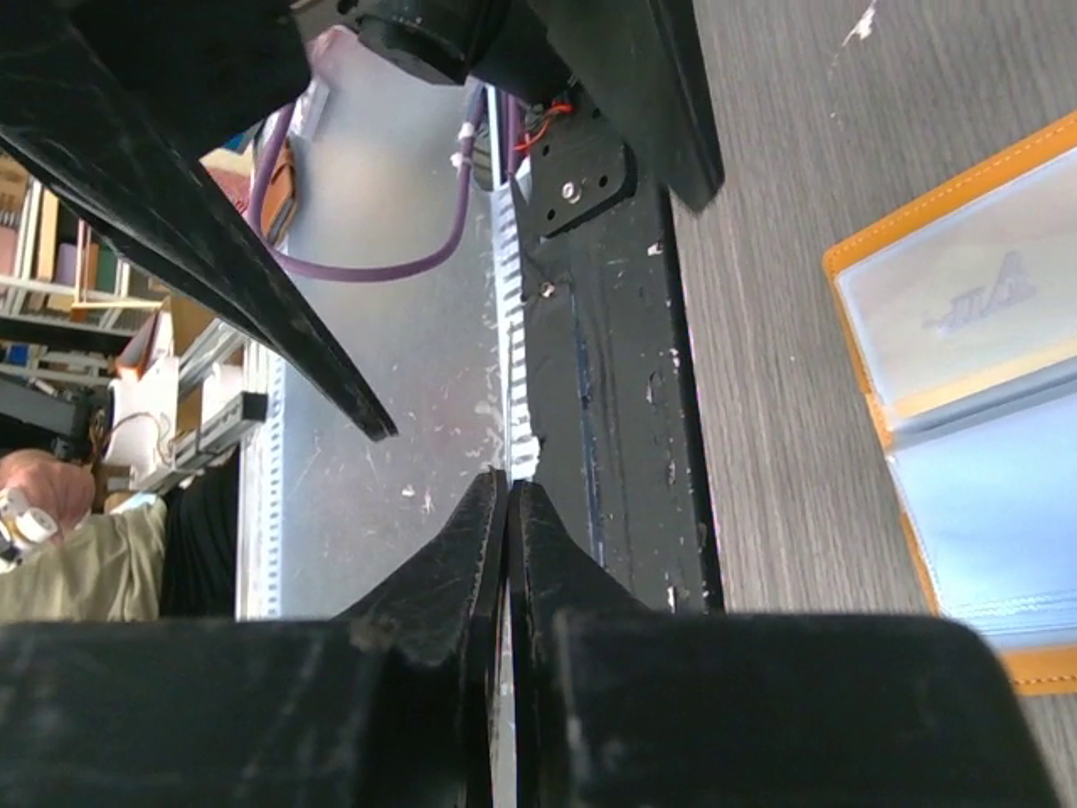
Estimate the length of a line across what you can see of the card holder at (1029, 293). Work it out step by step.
Actual span ≈ 16.6 cm
Edges: (1027, 140), (1027, 692)
Span in pixels = 692 - 140 = 552 px
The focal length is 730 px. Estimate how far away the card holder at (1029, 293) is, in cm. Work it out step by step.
Depth = focal length · actual span / span in pixels = 730 · 16.6 / 552 = 22.0 cm
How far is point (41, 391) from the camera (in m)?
0.92
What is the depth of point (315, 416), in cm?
63.5
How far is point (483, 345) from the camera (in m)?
0.45
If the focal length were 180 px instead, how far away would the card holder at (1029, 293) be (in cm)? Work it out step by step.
Depth = focal length · actual span / span in pixels = 180 · 16.6 / 552 = 5.4 cm
